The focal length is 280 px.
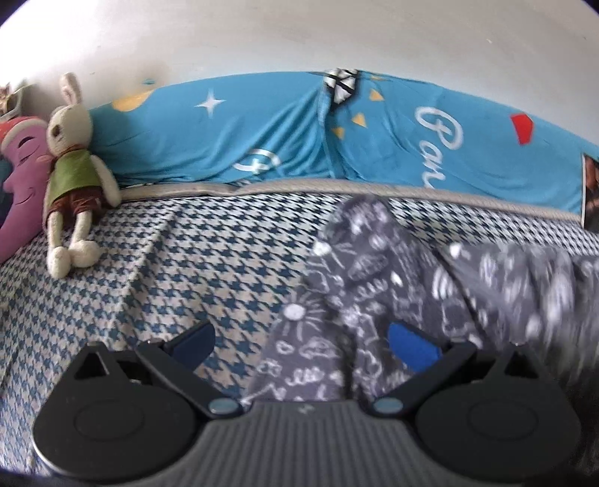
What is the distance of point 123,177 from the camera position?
415mm

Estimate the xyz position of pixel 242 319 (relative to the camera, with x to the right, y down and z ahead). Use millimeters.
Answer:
(-58, 58, 248)

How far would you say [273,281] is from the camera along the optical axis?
27.7cm

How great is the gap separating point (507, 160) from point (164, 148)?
0.56 meters

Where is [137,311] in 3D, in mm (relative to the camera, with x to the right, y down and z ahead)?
(-176, 58, 251)

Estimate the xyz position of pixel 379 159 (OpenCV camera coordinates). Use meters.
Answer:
(0.107, -0.140, 0.377)

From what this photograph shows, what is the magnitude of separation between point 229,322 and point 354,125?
0.998 ft

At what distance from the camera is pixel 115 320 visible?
0.23 metres

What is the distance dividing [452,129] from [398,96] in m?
0.10

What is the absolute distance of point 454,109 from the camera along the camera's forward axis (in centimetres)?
33.1

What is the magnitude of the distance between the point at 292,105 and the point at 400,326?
0.35 metres

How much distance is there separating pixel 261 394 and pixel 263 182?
0.30m

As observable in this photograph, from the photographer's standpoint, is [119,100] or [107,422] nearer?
[107,422]

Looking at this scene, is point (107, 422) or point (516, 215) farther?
point (516, 215)

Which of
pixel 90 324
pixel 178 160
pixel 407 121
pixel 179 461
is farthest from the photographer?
pixel 178 160

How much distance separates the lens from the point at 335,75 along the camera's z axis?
0.34 m

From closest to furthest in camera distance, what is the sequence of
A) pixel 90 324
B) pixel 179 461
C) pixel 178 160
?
pixel 179 461 < pixel 90 324 < pixel 178 160

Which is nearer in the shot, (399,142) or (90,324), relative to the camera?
(90,324)

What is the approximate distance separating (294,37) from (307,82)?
0.10m

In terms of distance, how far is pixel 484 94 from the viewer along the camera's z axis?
0.36m

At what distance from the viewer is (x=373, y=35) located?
332mm

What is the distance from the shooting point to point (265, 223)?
1.111ft

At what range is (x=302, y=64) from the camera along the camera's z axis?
1.245 ft
